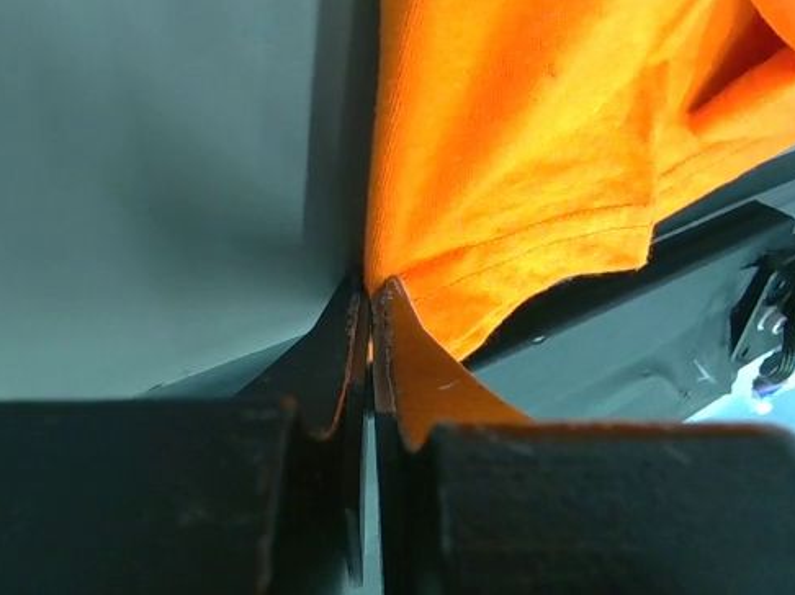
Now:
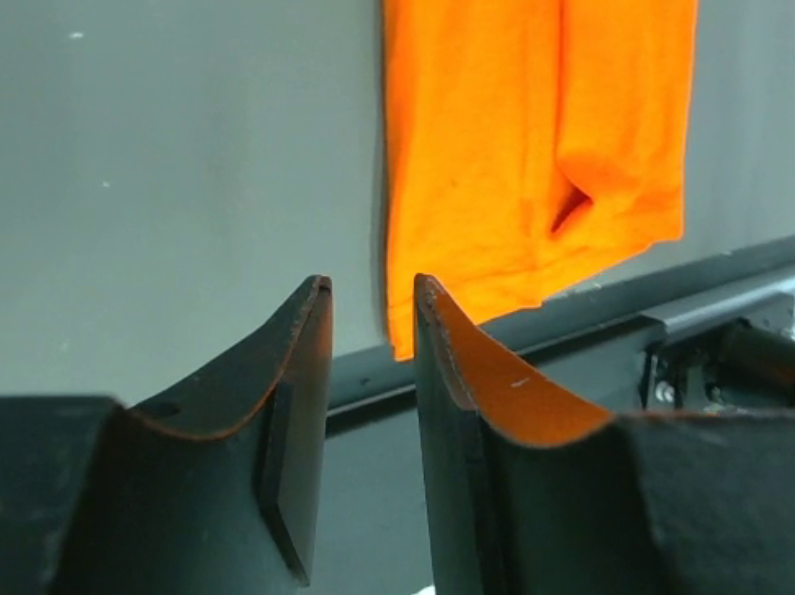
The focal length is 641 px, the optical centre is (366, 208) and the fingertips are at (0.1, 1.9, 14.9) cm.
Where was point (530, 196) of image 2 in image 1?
[666, 55]
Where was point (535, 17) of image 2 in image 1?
out of view
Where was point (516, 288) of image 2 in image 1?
[606, 237]
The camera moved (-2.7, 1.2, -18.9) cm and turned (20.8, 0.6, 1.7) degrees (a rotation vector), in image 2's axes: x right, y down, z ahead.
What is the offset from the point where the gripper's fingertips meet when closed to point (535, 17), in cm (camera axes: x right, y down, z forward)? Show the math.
In image 1: out of view, so can't triangulate
Depth ≈ 31.1 cm
Right of the camera ≈ 8.3 cm
Down from the camera ≈ -9.4 cm
From the fingertips = (right, down, depth) - fingertips = (8.3, -9.4, 31.1) - (0.1, 1.9, 14.9) = (8.2, -11.3, 16.2) cm
Is that point where the fingertips would close? no
